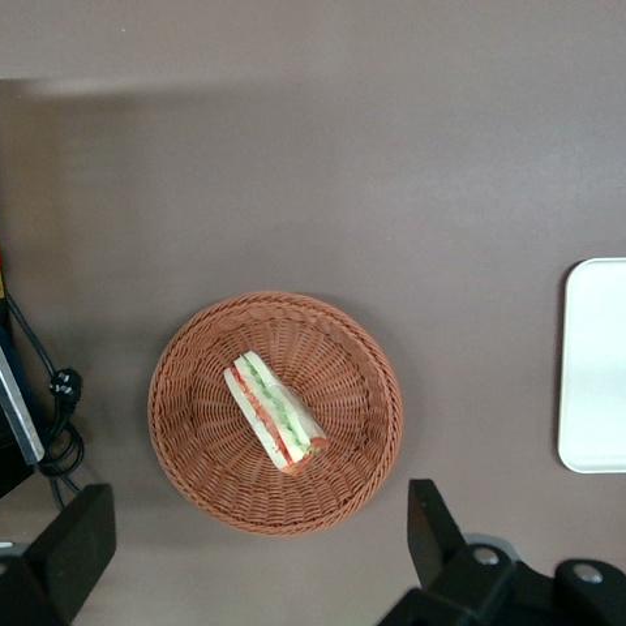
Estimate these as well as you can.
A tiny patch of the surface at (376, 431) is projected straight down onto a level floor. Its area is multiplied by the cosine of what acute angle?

53 degrees

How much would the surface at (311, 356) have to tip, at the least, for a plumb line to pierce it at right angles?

4 degrees

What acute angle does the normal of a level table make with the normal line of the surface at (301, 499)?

44 degrees

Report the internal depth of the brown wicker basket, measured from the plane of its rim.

4 cm

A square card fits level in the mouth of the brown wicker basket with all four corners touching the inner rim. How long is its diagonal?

28 cm

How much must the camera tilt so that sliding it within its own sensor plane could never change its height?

9 degrees

